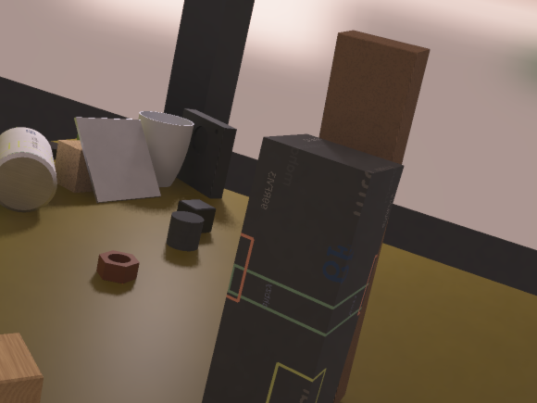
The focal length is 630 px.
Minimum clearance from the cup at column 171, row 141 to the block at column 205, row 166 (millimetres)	12 mm
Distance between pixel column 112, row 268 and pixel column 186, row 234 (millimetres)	124 mm
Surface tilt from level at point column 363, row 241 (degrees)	90 deg
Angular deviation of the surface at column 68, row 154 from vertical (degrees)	0 deg
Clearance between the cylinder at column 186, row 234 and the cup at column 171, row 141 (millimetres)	185 mm
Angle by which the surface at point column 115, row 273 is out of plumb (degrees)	0 deg
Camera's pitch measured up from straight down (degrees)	75 deg
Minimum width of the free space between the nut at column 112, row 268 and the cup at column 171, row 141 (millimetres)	292 mm
